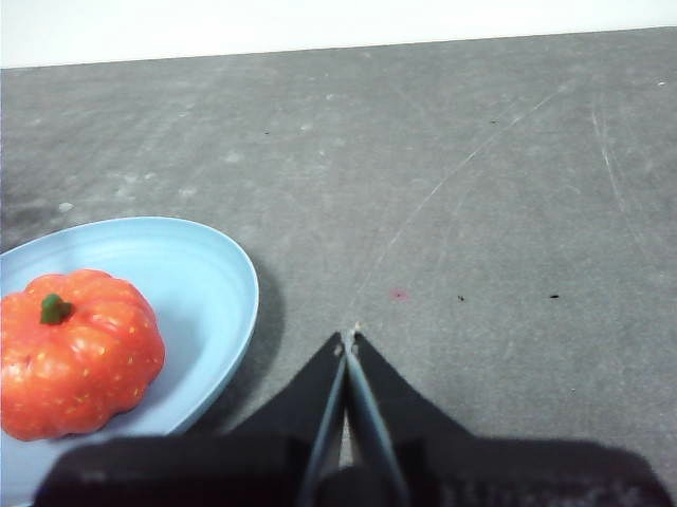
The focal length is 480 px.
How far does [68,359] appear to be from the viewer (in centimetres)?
19.8

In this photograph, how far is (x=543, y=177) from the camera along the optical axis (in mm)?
376

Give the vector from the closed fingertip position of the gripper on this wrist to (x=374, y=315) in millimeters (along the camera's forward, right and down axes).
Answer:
(143, 16, 11)

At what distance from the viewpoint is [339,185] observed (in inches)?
15.49

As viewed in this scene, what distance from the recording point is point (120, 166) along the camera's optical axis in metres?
0.451

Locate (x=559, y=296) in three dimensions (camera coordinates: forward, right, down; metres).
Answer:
(0.276, 0.122, 0.026)

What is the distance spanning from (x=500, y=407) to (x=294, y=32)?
639 millimetres

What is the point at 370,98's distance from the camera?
0.536m

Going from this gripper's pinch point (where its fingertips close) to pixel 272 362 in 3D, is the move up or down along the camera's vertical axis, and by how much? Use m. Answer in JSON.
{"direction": "down", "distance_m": 0.034}

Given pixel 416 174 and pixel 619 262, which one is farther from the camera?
pixel 416 174

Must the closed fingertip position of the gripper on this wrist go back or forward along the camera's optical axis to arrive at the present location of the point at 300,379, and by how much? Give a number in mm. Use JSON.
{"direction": "back", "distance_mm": 36}

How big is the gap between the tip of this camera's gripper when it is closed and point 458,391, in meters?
0.121

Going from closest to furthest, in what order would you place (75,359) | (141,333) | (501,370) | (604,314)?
(75,359) < (141,333) < (501,370) < (604,314)

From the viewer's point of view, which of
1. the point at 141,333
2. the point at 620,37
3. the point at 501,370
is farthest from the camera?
the point at 620,37

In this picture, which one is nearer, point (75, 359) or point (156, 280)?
point (75, 359)

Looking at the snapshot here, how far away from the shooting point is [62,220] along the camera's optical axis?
0.383 m

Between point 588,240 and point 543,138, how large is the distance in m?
0.148

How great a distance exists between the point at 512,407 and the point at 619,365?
0.198 ft

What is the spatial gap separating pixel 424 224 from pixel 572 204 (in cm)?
10.8

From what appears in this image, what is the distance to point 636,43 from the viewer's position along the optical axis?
61.0cm

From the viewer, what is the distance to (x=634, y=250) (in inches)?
11.86

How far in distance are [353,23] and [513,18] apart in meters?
0.224

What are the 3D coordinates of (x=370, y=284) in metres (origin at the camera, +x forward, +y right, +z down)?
(0.298, 0.015, 0.020)

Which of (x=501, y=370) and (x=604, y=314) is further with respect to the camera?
(x=604, y=314)

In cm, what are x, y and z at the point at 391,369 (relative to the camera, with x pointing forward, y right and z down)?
(10.5, 1.0, 2.6)

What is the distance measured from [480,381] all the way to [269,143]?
0.320 metres

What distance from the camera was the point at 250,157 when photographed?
445 millimetres
